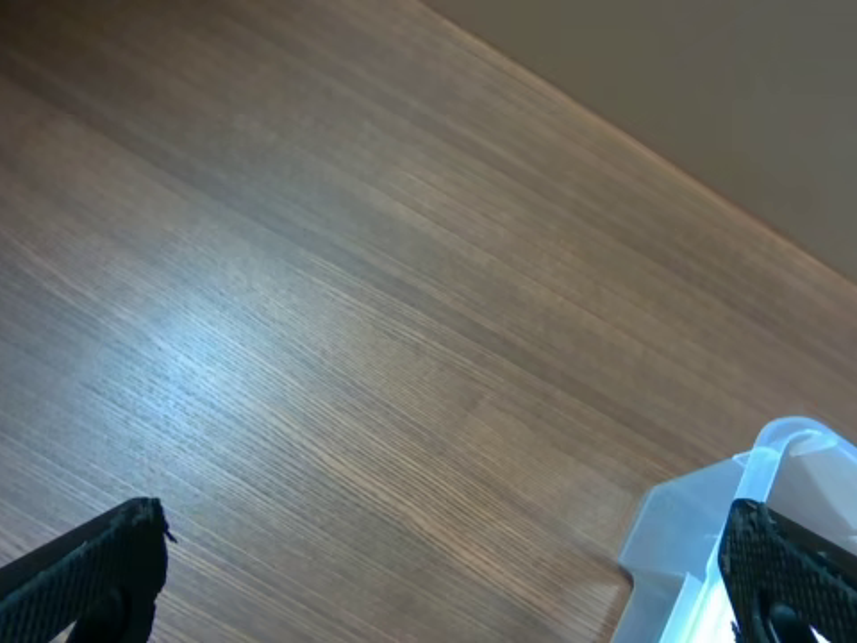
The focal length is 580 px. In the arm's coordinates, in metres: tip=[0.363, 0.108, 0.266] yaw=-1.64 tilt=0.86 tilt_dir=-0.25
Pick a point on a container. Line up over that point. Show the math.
Container: pixel (800, 472)
Where the gripper would land: (352, 547)
Error right in the picture: about 0.229 m
Error up in the picture: about 0.038 m
Picture right, in the arm's axes = (cos(yaw), sin(yaw)) = (cos(-1.64), sin(-1.64)) = (-0.069, -0.998)
Picture up, in the arm's axes = (-sin(yaw), cos(yaw)) = (0.998, -0.069)
Move = error right * picture right + error up * picture up = 0.229 * (-0.069, -0.998) + 0.038 * (0.998, -0.069) = (0.022, -0.231) m
New position = tip + move = (0.363, 0.108) + (0.022, -0.231) = (0.385, -0.123) m
Length of the move = sqrt(0.022^2 + (-0.231)^2) = 0.232 m
Lined up to begin with (within 0.02 m)? 0.232 >= 0.02, so no
